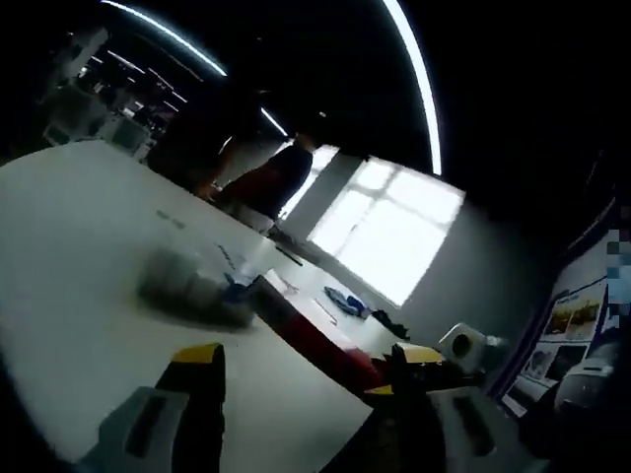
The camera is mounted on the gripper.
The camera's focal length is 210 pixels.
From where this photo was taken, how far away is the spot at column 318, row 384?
I'd estimate 26.3 cm.
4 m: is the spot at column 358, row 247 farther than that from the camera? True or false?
false
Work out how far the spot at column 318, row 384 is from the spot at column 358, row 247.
Just about 269.3 cm.
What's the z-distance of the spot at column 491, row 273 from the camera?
175.8 cm.
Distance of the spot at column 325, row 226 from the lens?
Estimated at 330.2 cm.
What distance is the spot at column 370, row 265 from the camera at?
Estimated at 268.0 cm.
